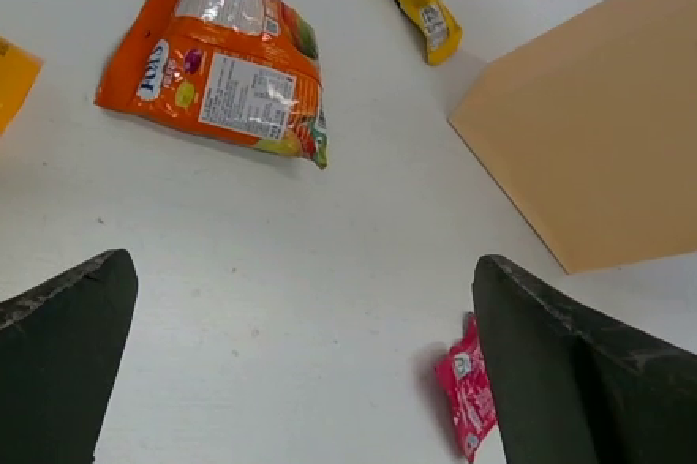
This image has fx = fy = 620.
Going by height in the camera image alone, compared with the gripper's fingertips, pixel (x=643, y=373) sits lower.
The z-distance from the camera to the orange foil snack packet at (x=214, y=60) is 420 mm.
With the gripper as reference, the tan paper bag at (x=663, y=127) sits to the right.
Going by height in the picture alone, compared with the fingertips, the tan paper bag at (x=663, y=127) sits higher.
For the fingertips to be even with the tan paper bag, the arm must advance 257 mm.
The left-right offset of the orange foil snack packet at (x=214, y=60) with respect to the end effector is 70 mm to the left.
